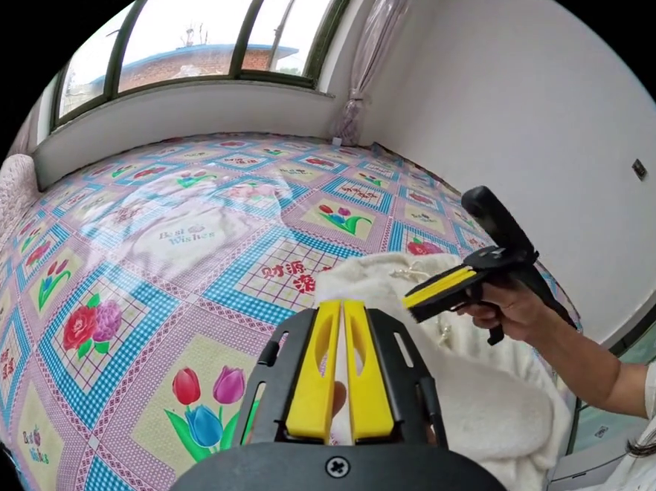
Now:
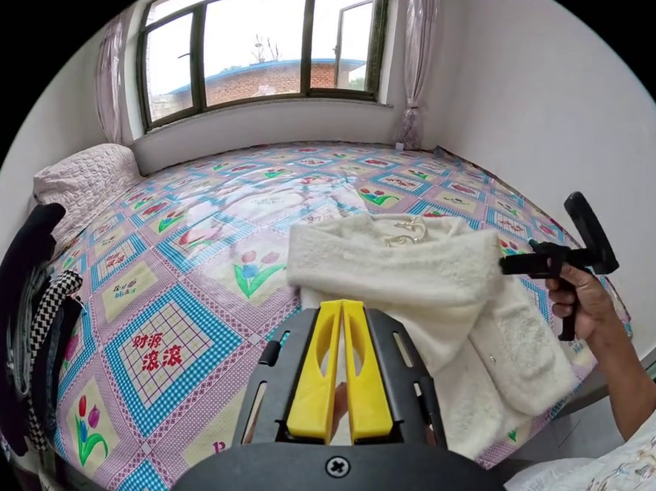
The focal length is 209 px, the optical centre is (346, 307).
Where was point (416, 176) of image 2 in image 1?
[370, 182]
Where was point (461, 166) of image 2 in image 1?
[403, 166]
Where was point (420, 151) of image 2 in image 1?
[358, 147]
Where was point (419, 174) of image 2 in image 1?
[371, 179]
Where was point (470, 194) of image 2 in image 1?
[430, 206]
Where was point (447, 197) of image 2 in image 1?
[414, 213]
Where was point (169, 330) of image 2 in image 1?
out of view
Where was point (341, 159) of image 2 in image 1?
[276, 157]
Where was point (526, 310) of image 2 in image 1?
[531, 367]
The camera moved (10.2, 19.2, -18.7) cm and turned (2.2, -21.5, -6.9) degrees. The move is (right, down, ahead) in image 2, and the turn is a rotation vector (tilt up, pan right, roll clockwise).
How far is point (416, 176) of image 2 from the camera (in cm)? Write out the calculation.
In image 1: (370, 182)
Lens distortion: too large to triangulate
Estimated depth ≈ 90.8 cm
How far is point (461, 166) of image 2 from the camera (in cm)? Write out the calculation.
In image 1: (403, 166)
Lens distortion: too large to triangulate
Estimated depth ≈ 129.1 cm
